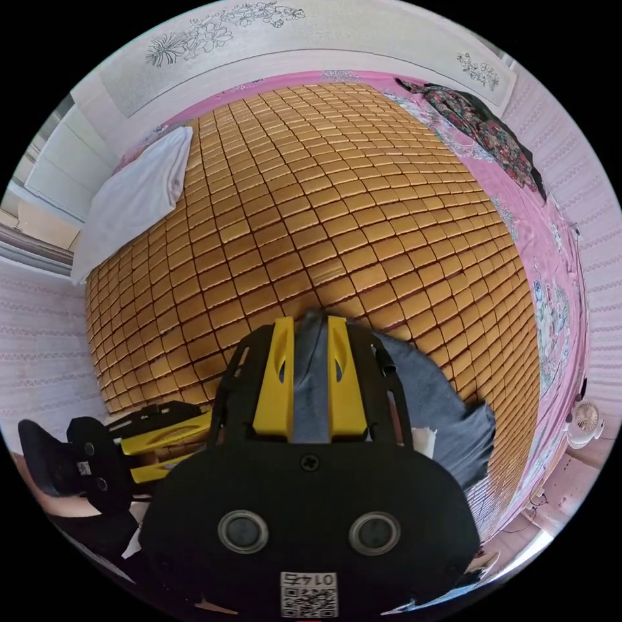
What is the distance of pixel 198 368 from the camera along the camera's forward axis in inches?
7.37

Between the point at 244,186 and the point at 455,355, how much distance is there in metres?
0.367

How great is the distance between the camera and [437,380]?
0.597ft

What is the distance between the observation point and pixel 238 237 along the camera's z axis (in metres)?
0.206

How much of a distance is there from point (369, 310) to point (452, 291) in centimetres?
12.6

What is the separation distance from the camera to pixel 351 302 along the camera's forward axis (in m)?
0.197

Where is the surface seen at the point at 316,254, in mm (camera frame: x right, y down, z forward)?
(6, -64, 204)

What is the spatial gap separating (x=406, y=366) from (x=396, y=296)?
0.263 ft

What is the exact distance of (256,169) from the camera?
0.220 metres

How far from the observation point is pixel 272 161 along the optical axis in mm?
222

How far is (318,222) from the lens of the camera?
209 millimetres

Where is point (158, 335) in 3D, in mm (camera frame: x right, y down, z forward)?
(-201, 30, 192)

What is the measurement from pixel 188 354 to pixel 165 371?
0.159 ft

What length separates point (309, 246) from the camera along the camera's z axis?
0.205 m

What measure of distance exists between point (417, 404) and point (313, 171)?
335 mm

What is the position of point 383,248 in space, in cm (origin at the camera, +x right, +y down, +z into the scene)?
(8.7, -7.6, 20.5)

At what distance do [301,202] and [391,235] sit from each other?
0.399 ft

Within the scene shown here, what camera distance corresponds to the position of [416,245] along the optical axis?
0.681 feet
